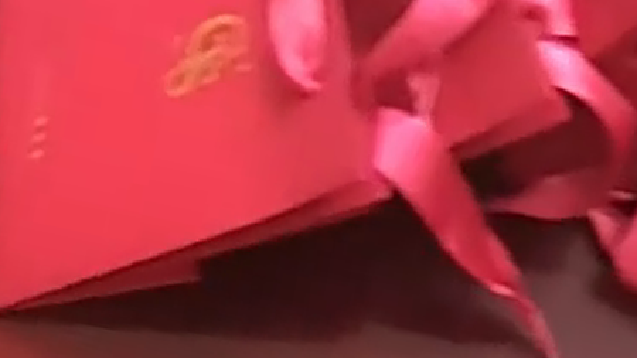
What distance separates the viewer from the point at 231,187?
0.355 metres

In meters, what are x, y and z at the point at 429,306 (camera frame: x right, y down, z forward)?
(0.039, 0.045, 0.399)

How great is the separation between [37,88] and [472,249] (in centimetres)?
16.8

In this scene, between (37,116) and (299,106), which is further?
(37,116)

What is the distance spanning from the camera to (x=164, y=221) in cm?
36.1

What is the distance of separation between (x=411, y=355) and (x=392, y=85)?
0.328 ft

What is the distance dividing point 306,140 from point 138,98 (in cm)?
7.5

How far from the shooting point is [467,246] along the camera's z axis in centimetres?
36.0

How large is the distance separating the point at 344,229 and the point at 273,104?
0.241ft

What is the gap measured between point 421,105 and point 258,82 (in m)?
0.054

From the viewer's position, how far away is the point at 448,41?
0.349 meters

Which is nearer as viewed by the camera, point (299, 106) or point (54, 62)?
point (299, 106)

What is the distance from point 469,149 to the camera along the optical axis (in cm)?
35.1

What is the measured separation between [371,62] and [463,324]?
0.107m

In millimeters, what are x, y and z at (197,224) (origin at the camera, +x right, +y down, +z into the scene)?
(-38, 14, 355)

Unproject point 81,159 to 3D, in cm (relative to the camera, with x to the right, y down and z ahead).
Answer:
(-8.0, -0.7, 38.5)

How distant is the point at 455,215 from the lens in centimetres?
35.6

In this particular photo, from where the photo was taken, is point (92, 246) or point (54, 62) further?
point (54, 62)

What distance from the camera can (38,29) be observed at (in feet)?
1.376

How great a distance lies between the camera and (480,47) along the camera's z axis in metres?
0.351

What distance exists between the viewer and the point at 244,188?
0.353 metres
